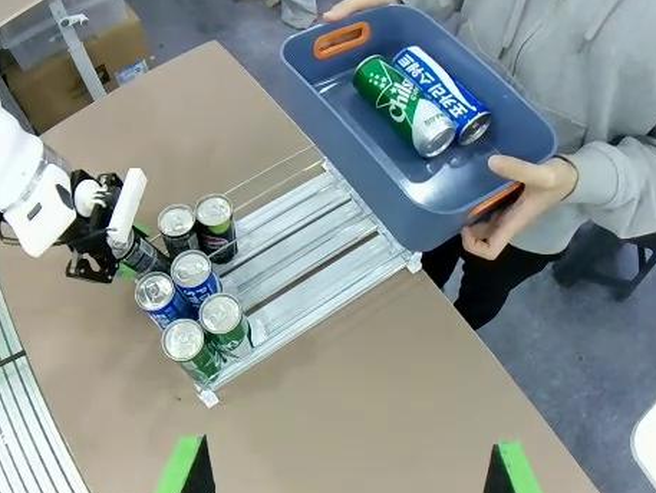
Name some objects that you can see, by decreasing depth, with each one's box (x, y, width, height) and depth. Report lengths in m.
- cardboard box: [6, 9, 143, 125], 1.711 m
- metal aluminum rack: [195, 147, 226, 260], 0.789 m
- blue soda can: [171, 250, 50, 62], 0.621 m
- blue soda can: [135, 272, 59, 57], 0.612 m
- green soda can: [200, 293, 51, 65], 0.600 m
- green soda can: [162, 319, 60, 66], 0.589 m
- green soda can: [353, 55, 103, 103], 0.571 m
- blue soda can: [393, 46, 98, 99], 0.550 m

